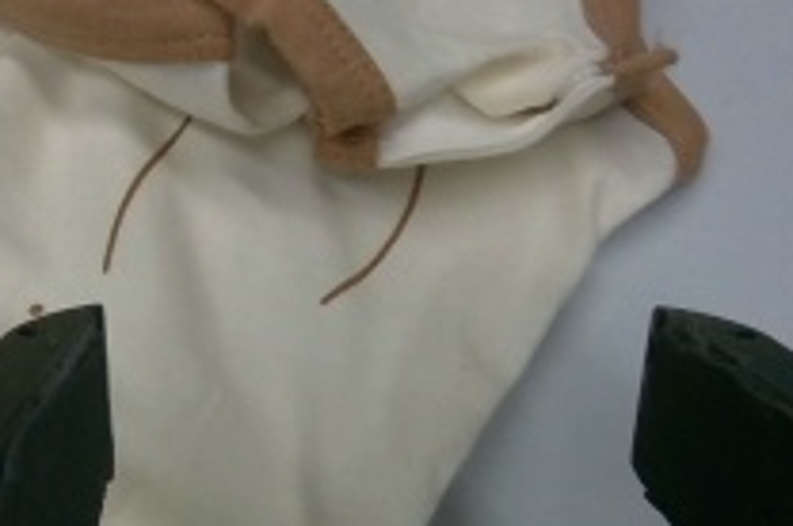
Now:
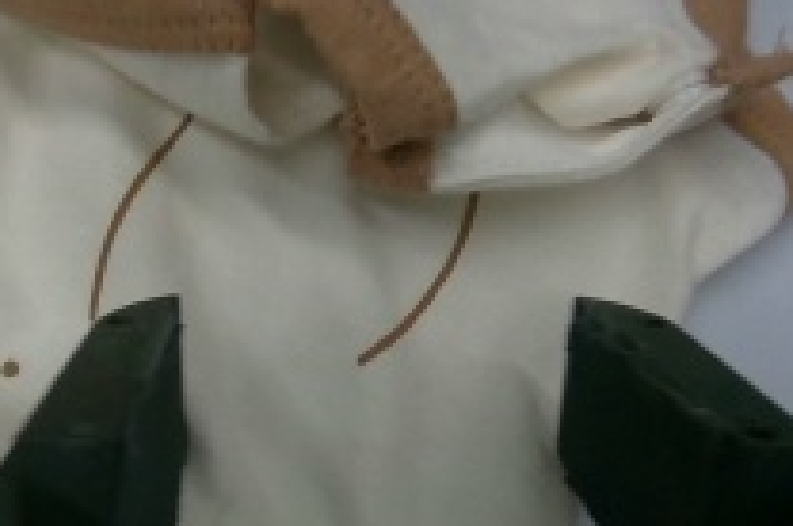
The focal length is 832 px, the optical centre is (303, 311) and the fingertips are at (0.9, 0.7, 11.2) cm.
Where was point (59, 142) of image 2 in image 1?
[82, 140]
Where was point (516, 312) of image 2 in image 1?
[454, 262]
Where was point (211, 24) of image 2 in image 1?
[198, 39]
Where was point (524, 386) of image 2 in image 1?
[460, 320]
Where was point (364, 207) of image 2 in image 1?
[327, 184]
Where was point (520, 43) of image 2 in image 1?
[446, 48]
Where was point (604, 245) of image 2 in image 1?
[526, 209]
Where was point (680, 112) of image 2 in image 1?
[575, 98]
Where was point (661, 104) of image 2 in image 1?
[565, 94]
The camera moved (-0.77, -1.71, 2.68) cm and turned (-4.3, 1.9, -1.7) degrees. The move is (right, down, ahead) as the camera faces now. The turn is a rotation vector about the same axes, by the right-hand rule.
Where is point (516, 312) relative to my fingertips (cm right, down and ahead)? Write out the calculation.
In image 1: (454, 262)
Lens distortion: small
Corrected for the turn = (454, 262) rotated by (4.3, -1.9, 1.7) degrees = (429, 204)
Disparity in y = 204 - 312 = -108 px
Pixels from centre = 204 - 311 = -107 px
Depth = (focal length × move down - pixels from centre × move ahead) / disparity = (832 × (-1.71) - (-107) × 2.68) / (-108) = (-1422.72 - (-286.76)) / (-108) = -1135.96 / (-108) = 10.5 cm
Right of the camera = (x - centre x) × depth / focal length = (516 - 303) × 10.5 / 832 = 2.7 cm
Down from the camera = (y - centre y) × depth / focal length = (312 - 311) × 10.5 / 832 = 0.0 cm
Offset = (right, down, depth) - fingertips = (2.7, 0.0, 10.5) - (0.9, 0.7, 11.2) = (1.8, -0.7, -0.7) cm
Would the fingertips close on that exact spot? yes
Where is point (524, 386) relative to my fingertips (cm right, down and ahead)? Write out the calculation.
In image 1: (460, 320)
Lens distortion: small
Corrected for the turn = (460, 320) rotated by (4.3, -1.9, 1.7) degrees = (432, 262)
Disparity in y = 262 - 386 = -124 px
Pixels from centre = 262 - 311 = -49 px
Depth = (focal length × move down - pixels from centre × move ahead) / disparity = (832 × (-1.71) - (-49) × 2.68) / (-124) = (-1422.72 - (-131.32)) / (-124) = -1291.4 / (-124) = 10.4 cm
Right of the camera = (x - centre x) × depth / focal length = (524 - 303) × 10.4 / 832 = 2.8 cm
Down from the camera = (y - centre y) × depth / focal length = (386 - 311) × 10.4 / 832 = 0.9 cm
Offset = (right, down, depth) - fingertips = (2.8, 0.9, 10.4) - (0.9, 0.7, 11.2) = (1.9, 0.2, -0.8) cm
Would the fingertips close on that exact spot? yes
